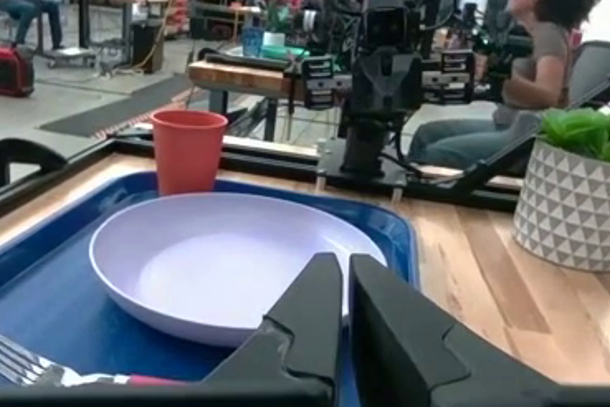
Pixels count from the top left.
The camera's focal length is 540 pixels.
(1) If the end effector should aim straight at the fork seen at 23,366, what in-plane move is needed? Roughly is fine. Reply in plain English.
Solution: Jog 19 cm to the left and 17 cm down.
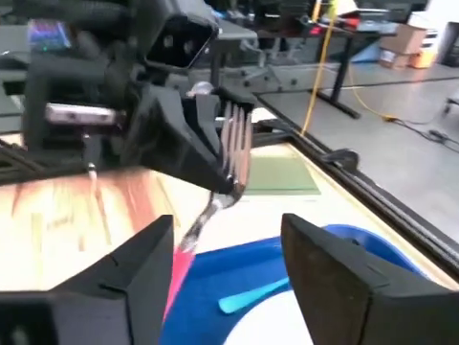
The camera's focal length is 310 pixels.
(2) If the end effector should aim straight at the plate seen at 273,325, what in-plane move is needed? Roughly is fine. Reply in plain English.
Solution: Jog 6 cm to the right and 20 cm down.
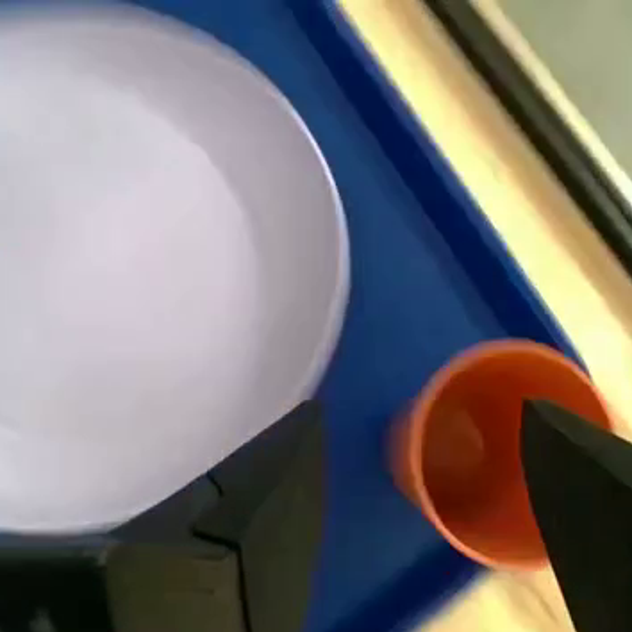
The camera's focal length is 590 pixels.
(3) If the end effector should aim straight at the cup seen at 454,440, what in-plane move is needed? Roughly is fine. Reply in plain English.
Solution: Jog 3 cm to the right and 11 cm down.
